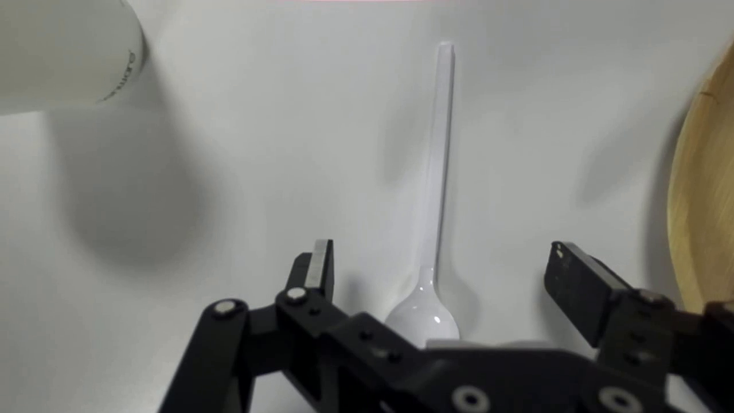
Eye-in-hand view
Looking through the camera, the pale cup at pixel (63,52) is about 12.7 centimeters away.
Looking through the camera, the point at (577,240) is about 17.8 centimeters away.
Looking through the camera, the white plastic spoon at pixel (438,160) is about 17.2 centimeters away.
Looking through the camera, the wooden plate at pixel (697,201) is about 15.9 centimeters away.
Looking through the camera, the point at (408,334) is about 18.8 centimeters away.
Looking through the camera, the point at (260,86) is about 17.2 centimeters away.
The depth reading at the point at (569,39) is 15.9 centimeters.
